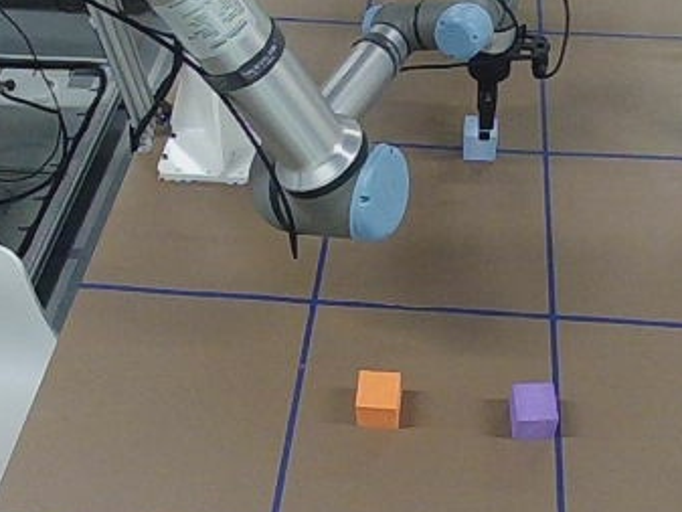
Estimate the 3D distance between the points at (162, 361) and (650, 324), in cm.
78.9
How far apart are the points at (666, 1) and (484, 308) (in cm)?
102.9
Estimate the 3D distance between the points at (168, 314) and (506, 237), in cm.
59.3
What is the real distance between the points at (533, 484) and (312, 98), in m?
0.606
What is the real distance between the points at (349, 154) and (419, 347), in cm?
42.5
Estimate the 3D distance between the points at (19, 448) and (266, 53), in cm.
72.6
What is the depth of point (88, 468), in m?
1.075
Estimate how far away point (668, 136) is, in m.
1.490
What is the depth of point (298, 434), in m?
1.111
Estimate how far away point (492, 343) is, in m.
1.200
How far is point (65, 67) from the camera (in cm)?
278.9
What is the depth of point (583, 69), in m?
1.615
